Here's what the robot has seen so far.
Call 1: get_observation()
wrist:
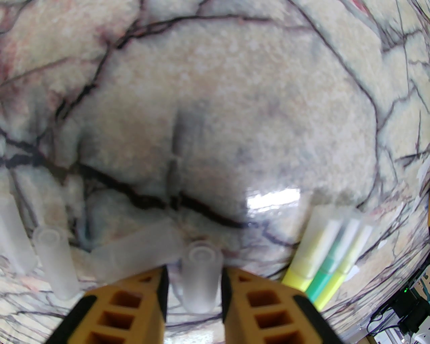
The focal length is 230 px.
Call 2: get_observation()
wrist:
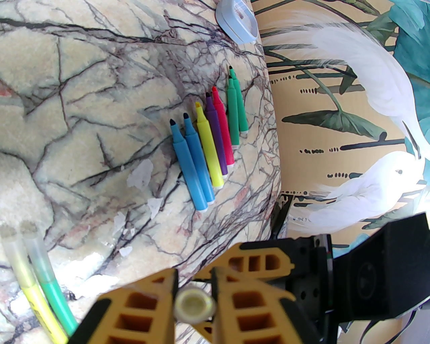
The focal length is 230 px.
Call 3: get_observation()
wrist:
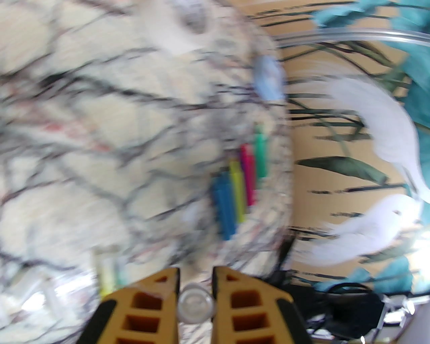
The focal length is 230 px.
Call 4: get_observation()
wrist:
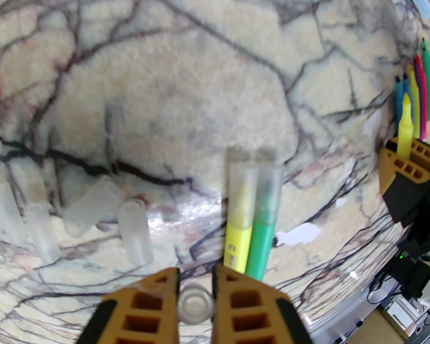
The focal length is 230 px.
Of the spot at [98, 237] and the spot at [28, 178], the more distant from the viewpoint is the spot at [98, 237].
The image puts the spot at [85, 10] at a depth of 0.076 m.
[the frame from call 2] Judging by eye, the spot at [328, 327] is 0.089 m from the camera.
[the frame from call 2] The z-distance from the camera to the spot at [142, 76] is 0.207 m.
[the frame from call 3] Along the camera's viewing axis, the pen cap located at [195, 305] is 0.063 m out.
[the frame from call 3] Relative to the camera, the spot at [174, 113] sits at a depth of 0.258 m.
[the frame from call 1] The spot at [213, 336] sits 0.125 m from the camera.
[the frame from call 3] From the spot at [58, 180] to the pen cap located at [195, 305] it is 0.146 m.
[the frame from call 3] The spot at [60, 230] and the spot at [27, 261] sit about 0.043 m from each other.
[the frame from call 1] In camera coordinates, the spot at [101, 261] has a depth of 0.080 m.
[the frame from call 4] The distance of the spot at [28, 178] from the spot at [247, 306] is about 0.122 m.
